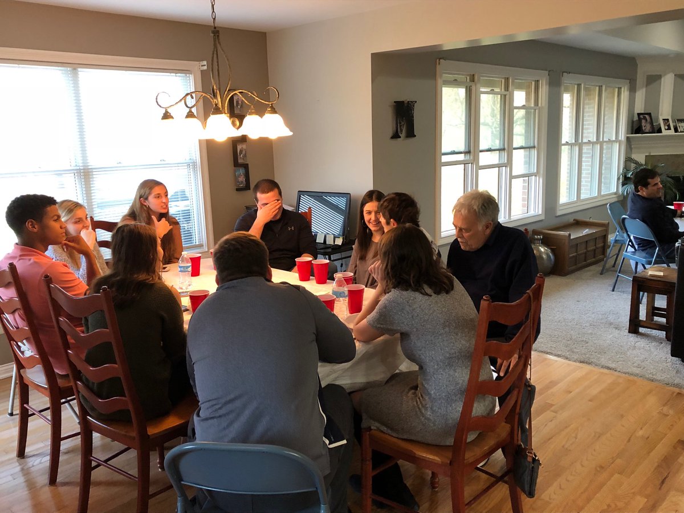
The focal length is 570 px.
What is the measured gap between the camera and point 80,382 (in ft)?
7.22

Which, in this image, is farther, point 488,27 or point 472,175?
point 472,175

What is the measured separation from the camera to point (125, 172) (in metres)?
4.25

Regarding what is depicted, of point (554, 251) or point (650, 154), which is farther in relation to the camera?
point (650, 154)

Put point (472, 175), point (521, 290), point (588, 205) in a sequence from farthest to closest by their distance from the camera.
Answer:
point (588, 205) → point (472, 175) → point (521, 290)

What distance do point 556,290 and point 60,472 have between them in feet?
14.8

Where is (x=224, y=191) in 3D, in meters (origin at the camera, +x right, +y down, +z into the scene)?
(-1.01, -0.56, 4.86)

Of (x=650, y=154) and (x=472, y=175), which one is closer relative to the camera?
(x=472, y=175)

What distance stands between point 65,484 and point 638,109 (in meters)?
8.61

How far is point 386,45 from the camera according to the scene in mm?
4168

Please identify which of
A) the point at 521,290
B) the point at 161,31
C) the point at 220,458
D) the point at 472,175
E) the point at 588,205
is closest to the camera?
the point at 220,458

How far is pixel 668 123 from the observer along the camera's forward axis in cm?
794

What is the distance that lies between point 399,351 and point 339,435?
1.65ft

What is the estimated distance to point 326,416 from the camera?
1852 millimetres

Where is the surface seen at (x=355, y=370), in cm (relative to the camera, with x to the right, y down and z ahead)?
(5, 42, 209)

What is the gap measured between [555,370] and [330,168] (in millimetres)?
2356

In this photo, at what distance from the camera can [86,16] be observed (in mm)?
3873

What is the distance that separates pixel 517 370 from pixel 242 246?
1033 millimetres

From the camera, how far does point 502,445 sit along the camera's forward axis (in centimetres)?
206

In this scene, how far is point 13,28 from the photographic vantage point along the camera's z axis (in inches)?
140

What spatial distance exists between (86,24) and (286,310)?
3280 mm

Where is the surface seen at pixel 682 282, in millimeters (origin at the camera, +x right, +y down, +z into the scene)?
(2143, 163, 3562)

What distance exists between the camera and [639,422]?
117 inches
